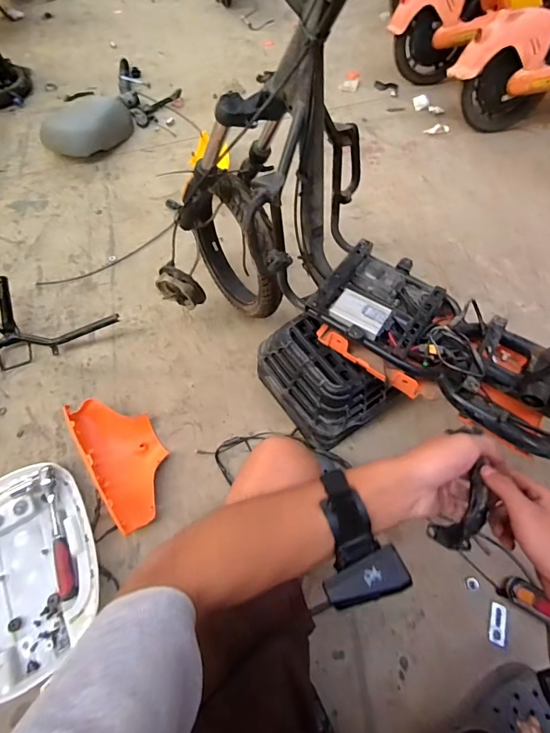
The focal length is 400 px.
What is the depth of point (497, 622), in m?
0.71
